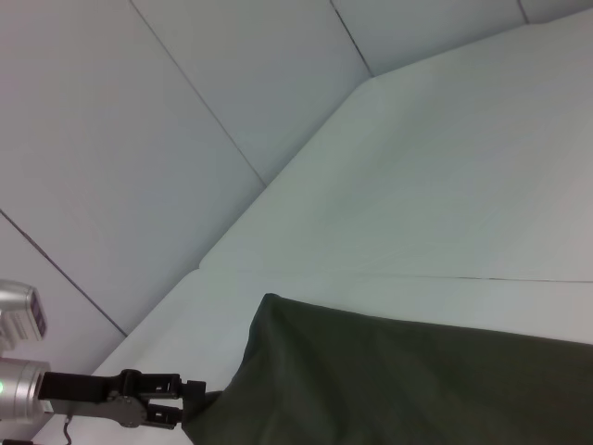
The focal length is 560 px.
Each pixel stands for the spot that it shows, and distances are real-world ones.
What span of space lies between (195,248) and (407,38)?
60.5 cm

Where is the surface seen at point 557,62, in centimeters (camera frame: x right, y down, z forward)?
(36.3, -23.1, 80.6)

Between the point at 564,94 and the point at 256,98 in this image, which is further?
the point at 256,98

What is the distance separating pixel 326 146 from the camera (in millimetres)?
1097

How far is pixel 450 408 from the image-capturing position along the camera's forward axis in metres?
0.439

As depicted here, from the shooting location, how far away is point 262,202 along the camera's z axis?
106.0 centimetres

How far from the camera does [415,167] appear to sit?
2.640ft

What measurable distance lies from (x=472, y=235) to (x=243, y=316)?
32.4 centimetres

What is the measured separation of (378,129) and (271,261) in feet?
1.106

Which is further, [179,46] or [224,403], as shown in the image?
[179,46]

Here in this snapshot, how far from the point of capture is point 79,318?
90.3 centimetres

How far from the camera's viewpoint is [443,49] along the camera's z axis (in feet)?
3.684

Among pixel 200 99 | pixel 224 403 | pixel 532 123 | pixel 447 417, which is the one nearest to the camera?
pixel 447 417

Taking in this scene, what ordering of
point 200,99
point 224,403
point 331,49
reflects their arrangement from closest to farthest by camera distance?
point 224,403, point 200,99, point 331,49

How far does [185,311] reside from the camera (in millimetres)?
878

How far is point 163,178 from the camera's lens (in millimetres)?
994

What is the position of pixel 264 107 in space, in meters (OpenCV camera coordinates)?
(-0.075, -0.237, 1.129)

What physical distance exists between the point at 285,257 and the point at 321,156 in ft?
1.029

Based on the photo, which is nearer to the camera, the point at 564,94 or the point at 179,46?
the point at 564,94

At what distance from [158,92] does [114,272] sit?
32.0cm

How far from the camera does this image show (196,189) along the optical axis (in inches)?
40.75

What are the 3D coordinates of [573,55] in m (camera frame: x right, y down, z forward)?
(0.381, -0.239, 0.797)

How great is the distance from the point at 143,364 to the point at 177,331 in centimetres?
6.6
